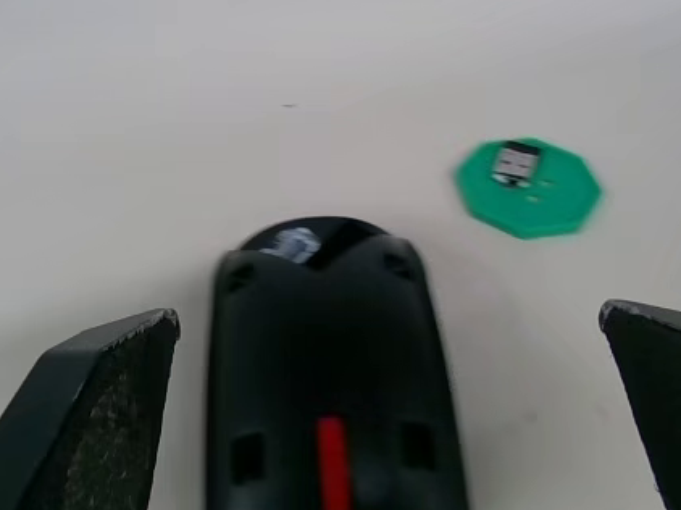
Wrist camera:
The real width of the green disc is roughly 0.045 m.
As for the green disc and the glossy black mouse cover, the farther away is the green disc.
